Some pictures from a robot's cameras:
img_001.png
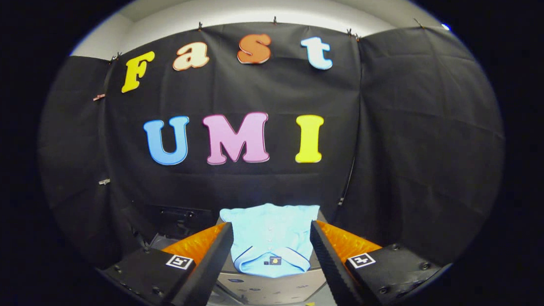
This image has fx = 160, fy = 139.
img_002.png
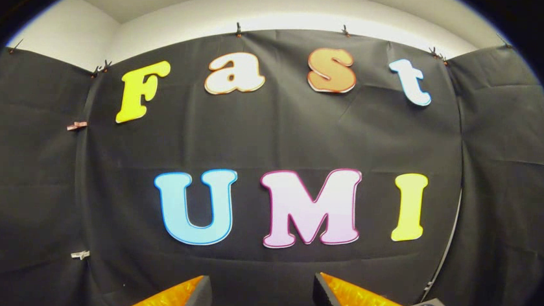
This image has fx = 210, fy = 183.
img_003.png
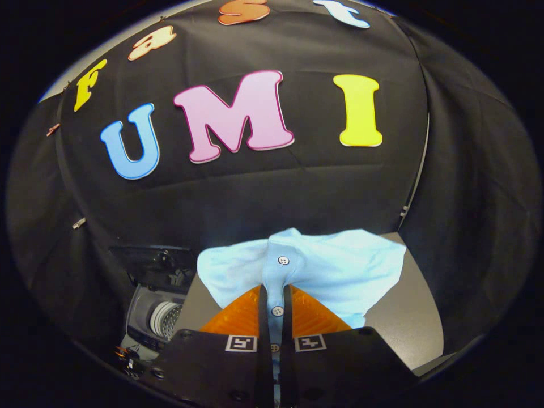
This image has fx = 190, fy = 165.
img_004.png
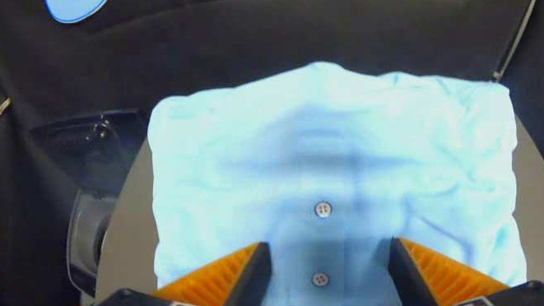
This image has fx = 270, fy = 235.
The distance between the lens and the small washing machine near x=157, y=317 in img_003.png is 475 millimetres.
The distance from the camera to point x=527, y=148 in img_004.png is 146 millimetres.
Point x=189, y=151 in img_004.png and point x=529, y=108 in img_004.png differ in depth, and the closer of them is point x=189, y=151 in img_004.png.
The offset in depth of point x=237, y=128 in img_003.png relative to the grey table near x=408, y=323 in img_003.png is 401 millimetres.
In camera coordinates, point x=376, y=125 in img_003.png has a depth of 502 millimetres.
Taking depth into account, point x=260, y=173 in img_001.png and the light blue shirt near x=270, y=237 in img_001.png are 547 millimetres apart.
